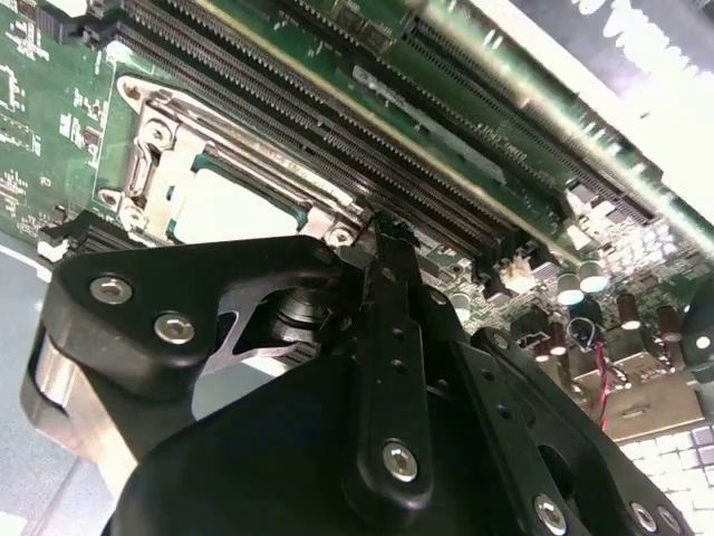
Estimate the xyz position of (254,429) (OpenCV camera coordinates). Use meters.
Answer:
(-0.015, 0.024, 0.065)

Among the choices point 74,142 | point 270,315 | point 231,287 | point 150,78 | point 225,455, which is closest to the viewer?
point 225,455

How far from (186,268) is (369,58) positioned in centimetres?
7.3

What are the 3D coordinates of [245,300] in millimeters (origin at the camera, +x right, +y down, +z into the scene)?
(-23, 7, 95)

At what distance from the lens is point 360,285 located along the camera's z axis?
11.8 centimetres

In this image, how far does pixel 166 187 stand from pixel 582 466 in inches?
5.80

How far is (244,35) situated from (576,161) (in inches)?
3.42

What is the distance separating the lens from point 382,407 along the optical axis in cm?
7.0

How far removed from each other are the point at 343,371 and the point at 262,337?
32mm

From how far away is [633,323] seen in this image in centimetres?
15.5

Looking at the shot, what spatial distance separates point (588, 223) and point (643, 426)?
82mm

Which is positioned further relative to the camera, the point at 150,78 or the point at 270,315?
the point at 150,78

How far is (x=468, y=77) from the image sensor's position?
107mm

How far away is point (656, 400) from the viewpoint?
0.534 feet

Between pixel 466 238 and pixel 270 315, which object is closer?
pixel 270 315

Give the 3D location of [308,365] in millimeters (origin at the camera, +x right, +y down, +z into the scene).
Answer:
(-9, 18, 82)

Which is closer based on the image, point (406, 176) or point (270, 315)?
point (270, 315)

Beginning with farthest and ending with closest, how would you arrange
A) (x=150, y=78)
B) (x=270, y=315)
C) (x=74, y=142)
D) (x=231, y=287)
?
(x=74, y=142), (x=150, y=78), (x=270, y=315), (x=231, y=287)

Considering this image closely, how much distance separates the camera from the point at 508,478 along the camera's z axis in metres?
0.07

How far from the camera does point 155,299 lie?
73 mm

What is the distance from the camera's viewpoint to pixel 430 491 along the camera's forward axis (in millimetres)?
60

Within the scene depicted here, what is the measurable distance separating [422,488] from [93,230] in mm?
182

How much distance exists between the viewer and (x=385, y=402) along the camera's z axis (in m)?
0.07
